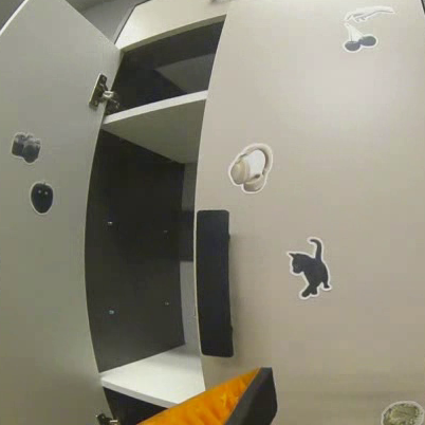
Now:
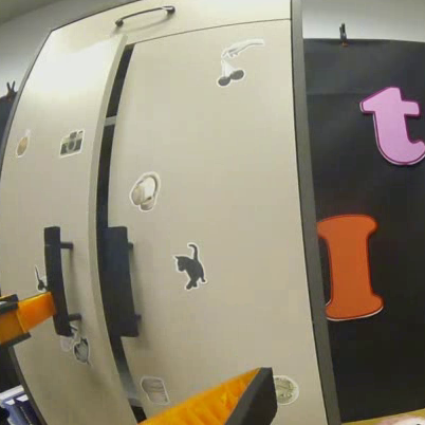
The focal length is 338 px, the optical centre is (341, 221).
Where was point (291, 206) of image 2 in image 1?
out of view
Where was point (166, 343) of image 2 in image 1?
[266, 356]
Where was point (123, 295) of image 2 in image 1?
[217, 301]
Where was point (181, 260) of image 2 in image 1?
[297, 259]
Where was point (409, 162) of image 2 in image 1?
out of view
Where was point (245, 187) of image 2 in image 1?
[385, 170]
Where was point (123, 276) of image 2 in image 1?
[219, 276]
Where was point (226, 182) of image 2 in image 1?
[361, 162]
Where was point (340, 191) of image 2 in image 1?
out of view
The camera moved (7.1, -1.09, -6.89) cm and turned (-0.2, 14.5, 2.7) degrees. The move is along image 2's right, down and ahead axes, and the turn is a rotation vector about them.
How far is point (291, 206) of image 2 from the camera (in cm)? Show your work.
In image 1: out of view, so can't triangulate
Estimated depth: about 39.0 cm
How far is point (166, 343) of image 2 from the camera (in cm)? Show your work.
In image 1: (266, 356)
Lens distortion: too large to triangulate
Estimated depth: about 34.7 cm
